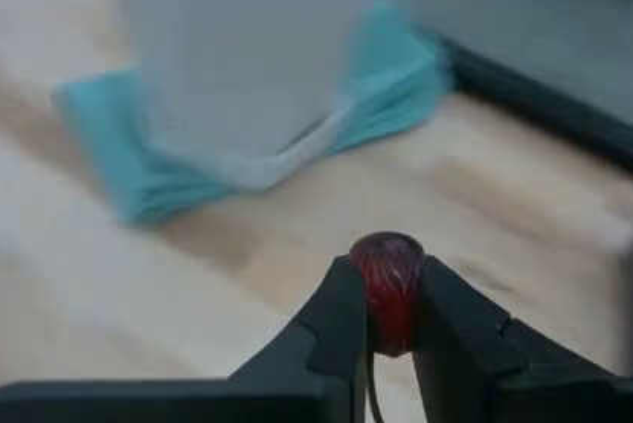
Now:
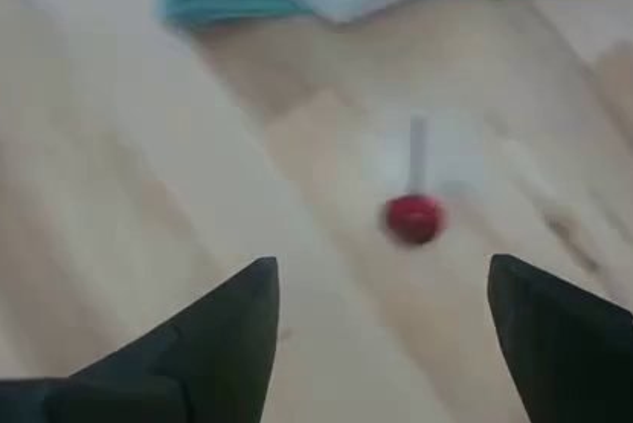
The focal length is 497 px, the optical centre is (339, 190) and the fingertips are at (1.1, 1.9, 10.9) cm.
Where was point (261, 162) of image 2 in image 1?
[243, 303]
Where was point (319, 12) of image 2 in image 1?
[248, 186]
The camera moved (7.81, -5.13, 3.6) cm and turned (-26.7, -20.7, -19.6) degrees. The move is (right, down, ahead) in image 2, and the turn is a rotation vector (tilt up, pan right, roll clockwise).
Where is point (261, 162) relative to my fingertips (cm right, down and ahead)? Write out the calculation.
Match in image 1: (243, 303)
Lens distortion: small
Without the rotation = (243, 303) rotated by (26.7, 20.7, 19.6) degrees = (432, 61)
Shift in x = 432 − 261 = 171 px
Pixels from centre = 432 − 339 = 93 px
Depth = (focal length × move right − pixels from centre × move ahead) ÷ shift = (497 × 7.81 − 93 × 3.6) ÷ 171 = (3881.57 − 334.8) ÷ 171 = 3546.77 ÷ 171 = 20.7 cm
Right of the camera = (x − centre x) × depth ÷ focal length = (261 − 339) × 20.7 ÷ 497 = -3.2 cm
Down from the camera = (y − centre y) × depth ÷ focal length = (162 − 190) × 20.7 ÷ 497 = -1.2 cm
From the fingertips = (right, down, depth) − fingertips = (-3.2, -1.2, 20.7) − (1.1, 1.9, 10.9) = (-4.3, -3.1, 9.8) cm
Between the fingers? no
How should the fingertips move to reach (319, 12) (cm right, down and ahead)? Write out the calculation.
Match in image 1: (248, 186)
Lens distortion: small
Without the rotation = (248, 186) rotated by (26.7, 20.7, 19.6) degrees = (482, -66)
Shift in x = 482 − 319 = 163 px
Pixels from centre = 482 − 339 = 143 px
Depth = (focal length × move right − pixels from centre × move ahead) ÷ shift = (497 × 7.81 − 143 × 3.6) ÷ 163 = (3881.57 − 514.8) ÷ 163 = 3366.77 ÷ 163 = 20.7 cm
Right of the camera = (x − centre x) × depth ÷ focal length = (319 − 339) × 20.7 ÷ 497 = -0.8 cm
Down from the camera = (y − centre y) × depth ÷ focal length = (12 − 190) × 20.7 ÷ 497 = -7.4 cm
From the fingertips = (right, down, depth) − fingertips = (-0.8, -7.4, 20.7) − (1.1, 1.9, 10.9) = (-1.9, -9.3, 9.8) cm
Between the fingers? no
